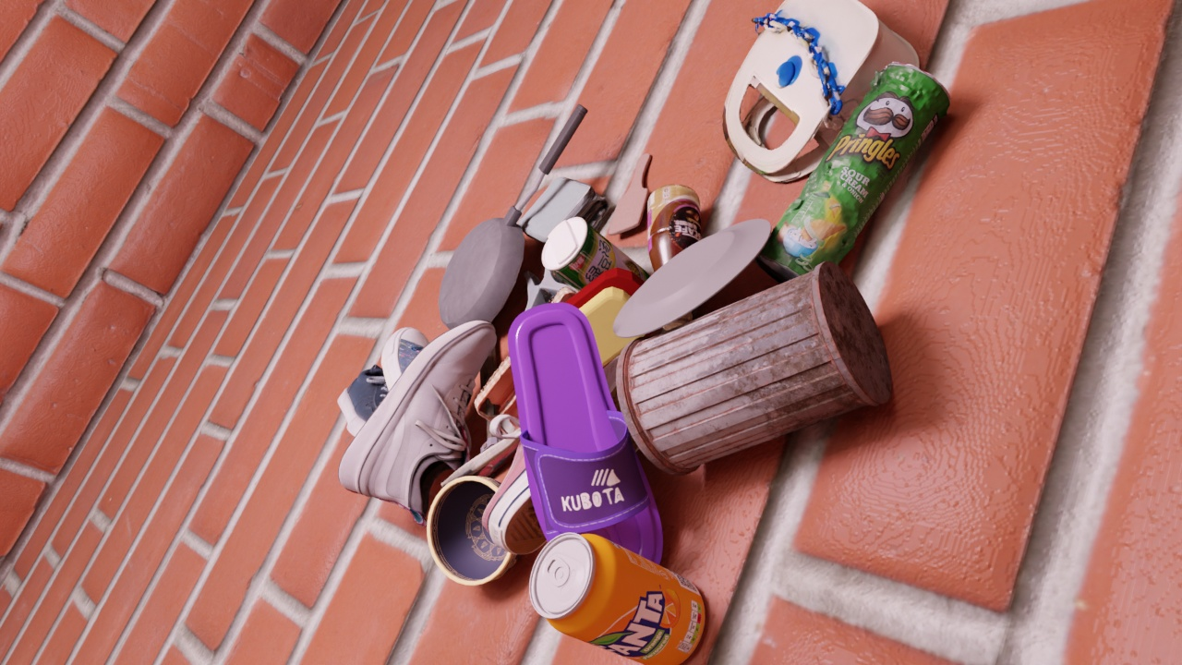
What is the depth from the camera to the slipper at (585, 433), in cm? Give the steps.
Edge pixels: (562, 303), (657, 563)
Real size across the line of sight ≈ 24.7 cm
Apparent size = √((657 − 562)² + (563 − 303)²) = 277 px
Focal length ≈ 850 px
Depth = focal length × real size / apparent size = 850 × 24.7 / 277 = 75.8 cm
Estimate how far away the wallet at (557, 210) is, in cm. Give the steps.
Edge pixels: (588, 184), (539, 242)
Real size across the line of sight ≈ 10.2 cm
Apparent size = √((588 − 539)² + (242 − 184)²) = 76 px
Depth = focal length × real size / apparent size = 850 × 10.2 / 76 = 114.1 cm
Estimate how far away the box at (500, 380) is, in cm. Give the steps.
Edge pixels: (551, 289), (486, 425)
Real size across the line of sight ≈ 17.7 cm
Apparent size = √((551 − 486)² + (425 − 289)²) = 151 px
Depth = focal length × real size / apparent size = 850 × 17.7 / 151 = 99.6 cm
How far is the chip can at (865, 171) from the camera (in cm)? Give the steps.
Edge pixels: (927, 72), (780, 281)
Real size across the line of sight ≈ 23.8 cm
Apparent size = √((927 − 780)² + (281 − 72)²) = 256 px
Depth = focal length × real size / apparent size = 850 × 23.8 / 256 = 79.0 cm
